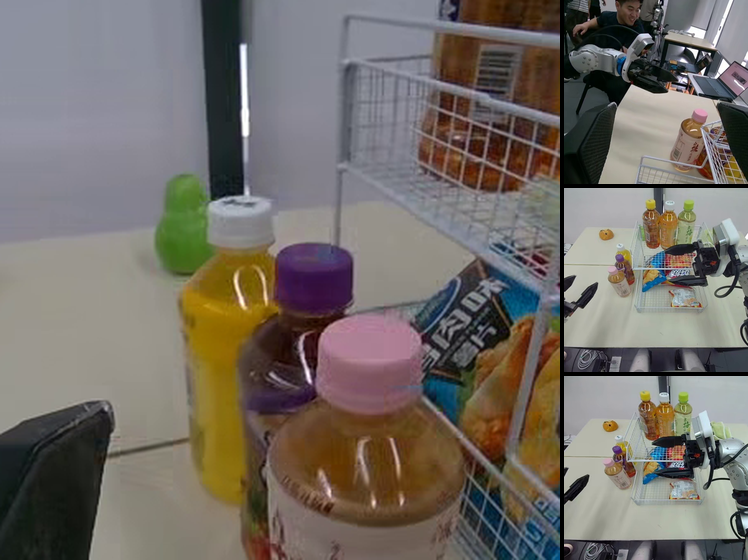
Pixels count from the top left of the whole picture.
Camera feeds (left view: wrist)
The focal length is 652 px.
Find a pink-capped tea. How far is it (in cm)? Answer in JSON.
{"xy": [361, 524], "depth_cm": 18.3}
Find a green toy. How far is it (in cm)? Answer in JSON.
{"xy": [182, 223], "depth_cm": 57.9}
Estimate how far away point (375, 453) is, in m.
0.188
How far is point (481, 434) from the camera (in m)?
0.302
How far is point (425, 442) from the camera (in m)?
0.195
